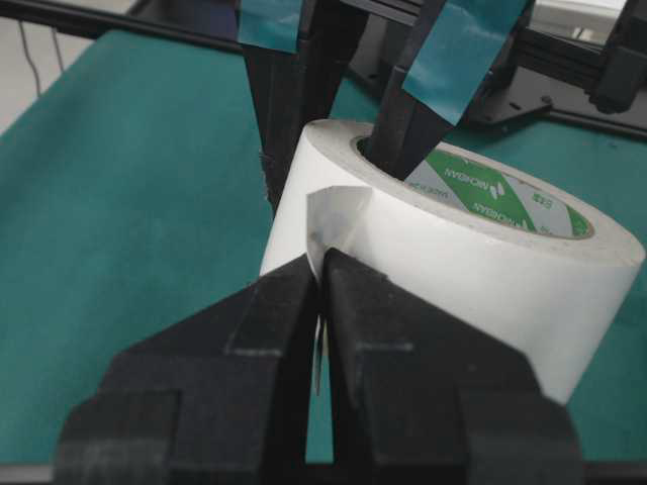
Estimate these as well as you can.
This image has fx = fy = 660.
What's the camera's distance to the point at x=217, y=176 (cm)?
42.9
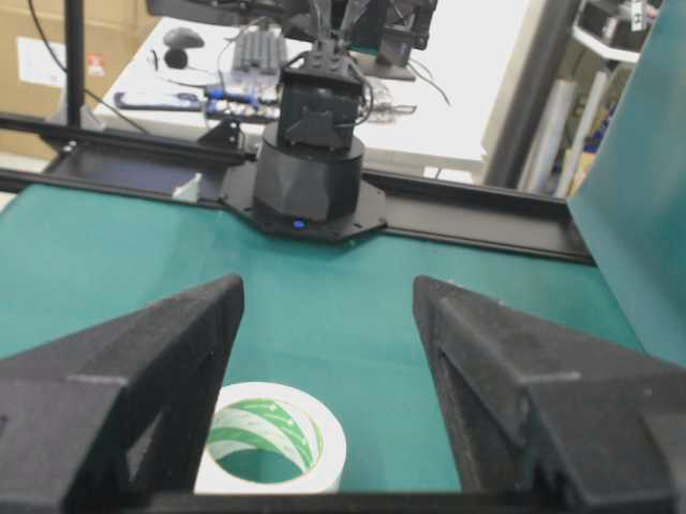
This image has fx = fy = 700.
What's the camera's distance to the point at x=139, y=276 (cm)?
60.8
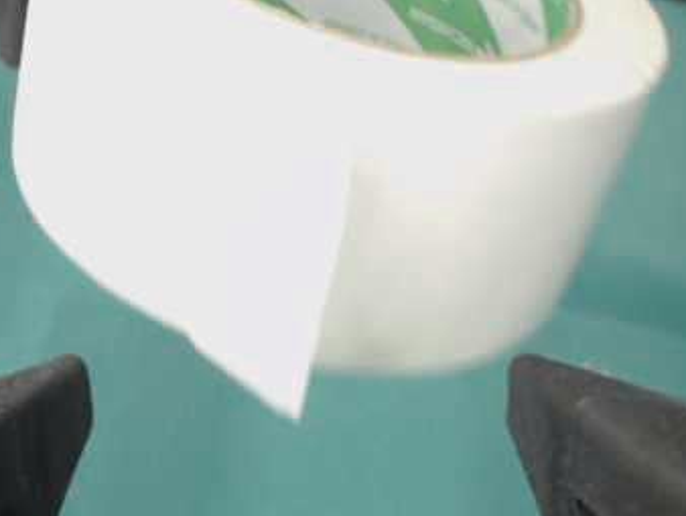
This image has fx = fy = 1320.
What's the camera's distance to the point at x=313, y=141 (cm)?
14.3
